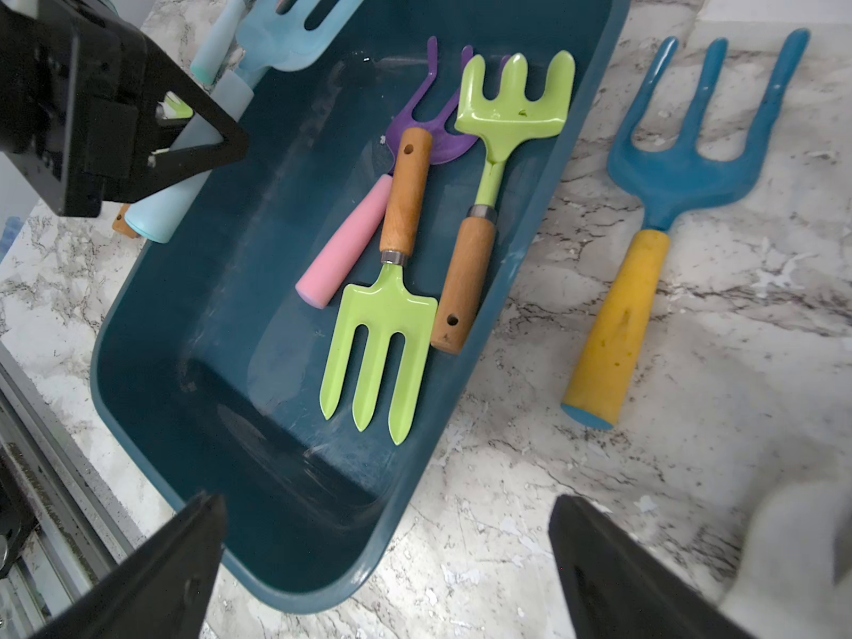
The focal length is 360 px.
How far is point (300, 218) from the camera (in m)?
0.299
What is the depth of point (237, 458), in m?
0.247
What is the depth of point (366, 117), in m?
0.298
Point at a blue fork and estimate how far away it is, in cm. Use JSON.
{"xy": [678, 180], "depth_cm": 19.6}
